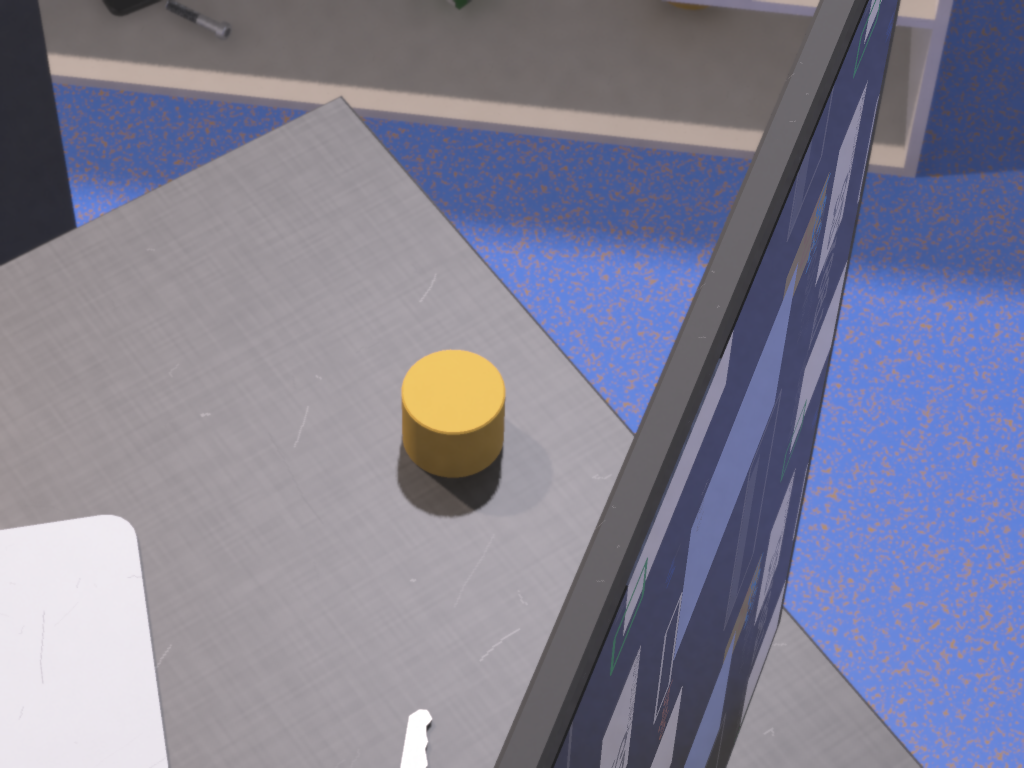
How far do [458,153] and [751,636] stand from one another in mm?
1500

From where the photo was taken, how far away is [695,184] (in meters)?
2.266

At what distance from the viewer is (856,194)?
2.311ft

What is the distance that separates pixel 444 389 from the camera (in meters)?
1.027

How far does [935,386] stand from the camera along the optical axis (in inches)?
84.79

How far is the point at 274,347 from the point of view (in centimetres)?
107.4

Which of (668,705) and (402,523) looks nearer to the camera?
(668,705)

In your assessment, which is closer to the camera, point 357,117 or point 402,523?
point 402,523

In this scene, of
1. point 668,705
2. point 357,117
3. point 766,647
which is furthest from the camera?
point 357,117

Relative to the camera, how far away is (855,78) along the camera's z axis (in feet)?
2.031

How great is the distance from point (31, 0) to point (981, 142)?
1.026 m

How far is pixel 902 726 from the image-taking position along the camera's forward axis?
6.496 feet

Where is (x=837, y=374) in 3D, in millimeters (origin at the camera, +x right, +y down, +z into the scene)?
(252, -7, 2158)

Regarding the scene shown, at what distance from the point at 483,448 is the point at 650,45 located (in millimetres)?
1351

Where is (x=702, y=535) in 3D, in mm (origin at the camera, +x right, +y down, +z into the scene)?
(41, 33, 604)

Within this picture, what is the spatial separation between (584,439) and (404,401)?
74mm

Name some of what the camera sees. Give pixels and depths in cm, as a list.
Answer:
- cylinder (453, 413): 102.1 cm

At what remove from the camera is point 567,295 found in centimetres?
219.8
